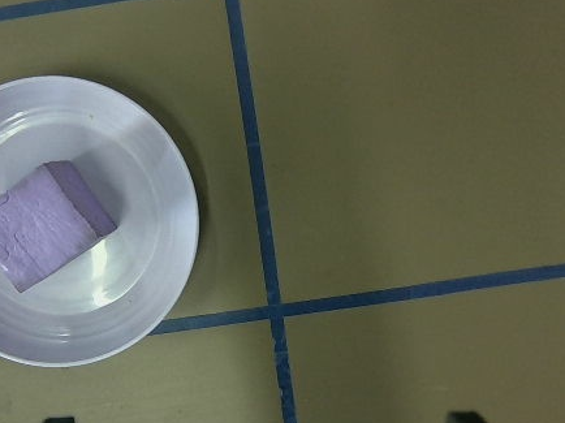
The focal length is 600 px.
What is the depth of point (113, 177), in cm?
42.7
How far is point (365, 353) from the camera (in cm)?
43.4
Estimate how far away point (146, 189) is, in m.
0.427
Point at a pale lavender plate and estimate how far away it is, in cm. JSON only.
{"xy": [141, 159], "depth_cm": 42.3}
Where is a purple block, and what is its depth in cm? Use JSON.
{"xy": [39, 224], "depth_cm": 39.2}
